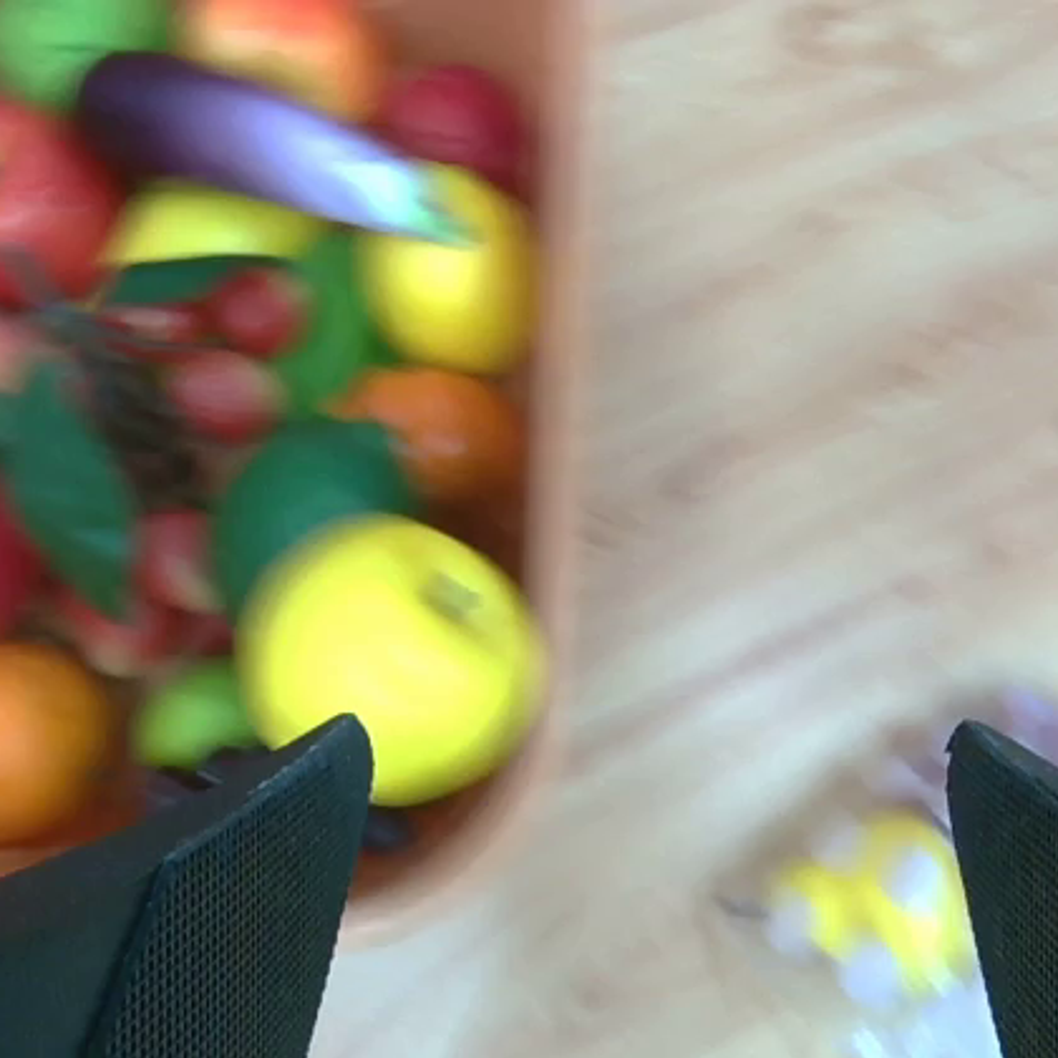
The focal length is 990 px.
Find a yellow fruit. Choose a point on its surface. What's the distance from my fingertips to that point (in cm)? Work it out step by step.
Where the fingertips would meet: at (659, 747), depth ≈ 14.9 cm
Yellow fruit: at (452, 303), depth ≈ 37.7 cm
Forward = object depth - fingertip depth = 37.7 - 14.9 = 22.8 cm
Right of the fingertips ≈ -8.1 cm
Down from the fingertips ≈ -13.9 cm
Distance = √(forward² + right² + down²) = √(22.8² + (-8.1)² + (-13.9)²) = 27.9 cm
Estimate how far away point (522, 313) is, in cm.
39.7
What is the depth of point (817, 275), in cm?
50.9
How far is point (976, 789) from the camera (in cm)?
13.5
